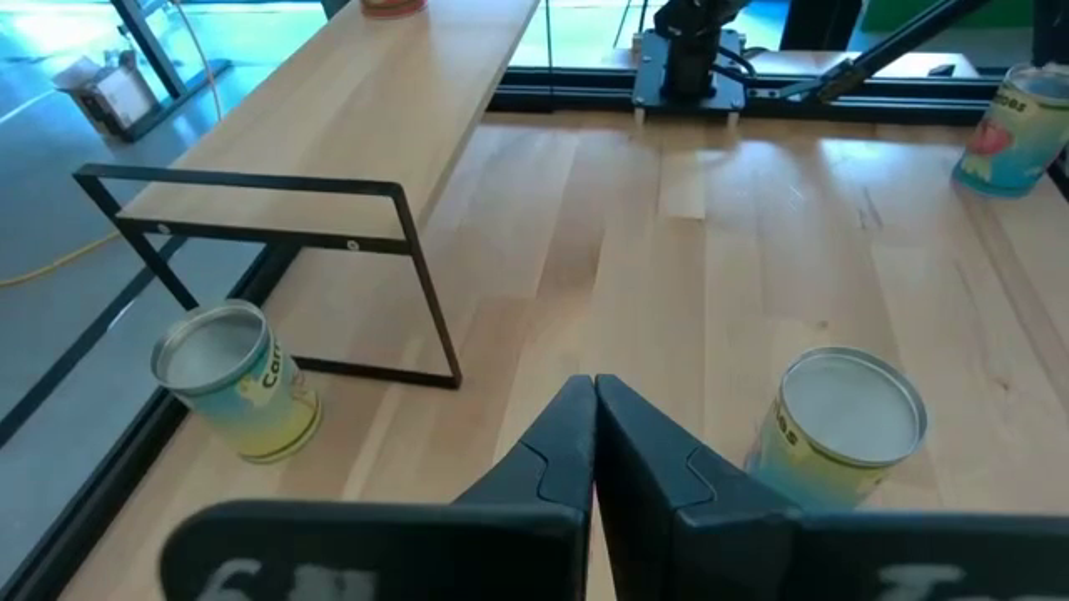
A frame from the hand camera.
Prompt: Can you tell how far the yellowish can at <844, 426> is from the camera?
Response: 0.27 m

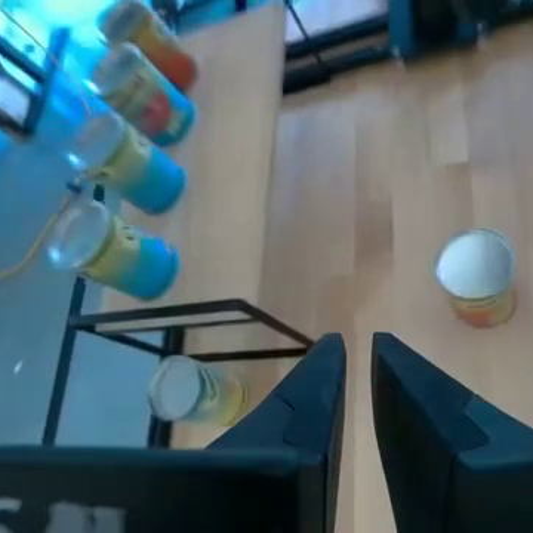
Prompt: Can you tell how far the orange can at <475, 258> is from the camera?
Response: 0.42 m

